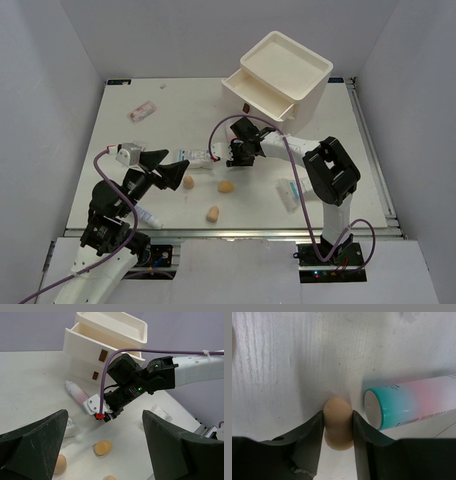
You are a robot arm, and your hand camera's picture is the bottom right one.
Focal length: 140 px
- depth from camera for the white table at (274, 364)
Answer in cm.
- approximately 11.6 centimetres
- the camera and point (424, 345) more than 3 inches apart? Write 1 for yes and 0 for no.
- 1
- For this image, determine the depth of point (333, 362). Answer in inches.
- approximately 5.1 inches
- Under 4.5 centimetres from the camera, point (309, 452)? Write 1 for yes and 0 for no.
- 0
